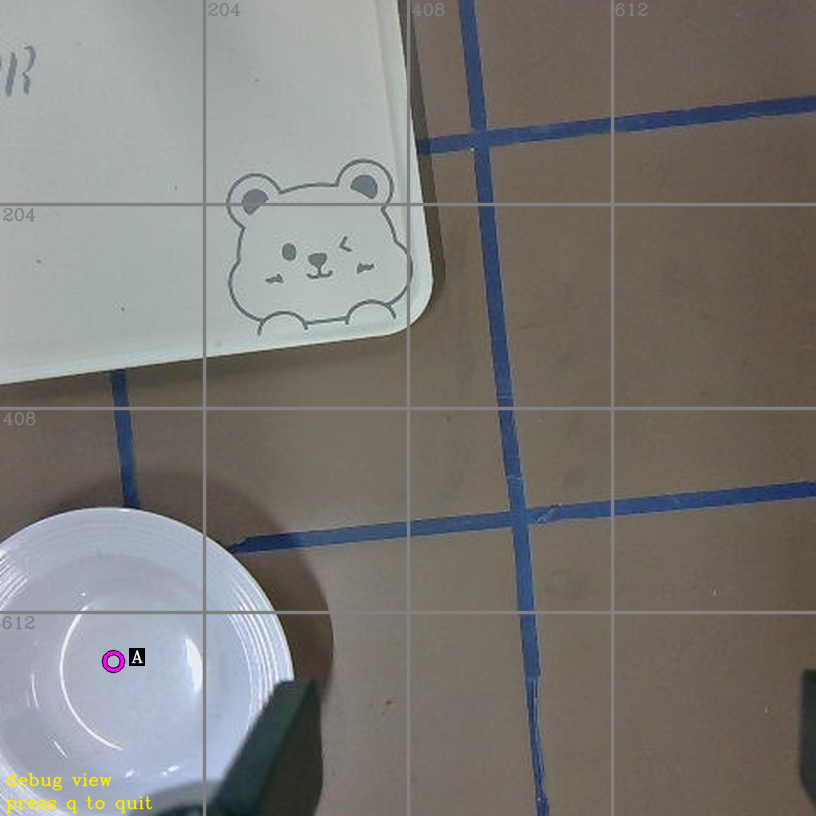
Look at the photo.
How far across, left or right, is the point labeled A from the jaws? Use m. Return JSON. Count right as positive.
{"right_m": -0.256}
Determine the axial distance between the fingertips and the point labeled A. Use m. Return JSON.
{"value_m": 0.326}
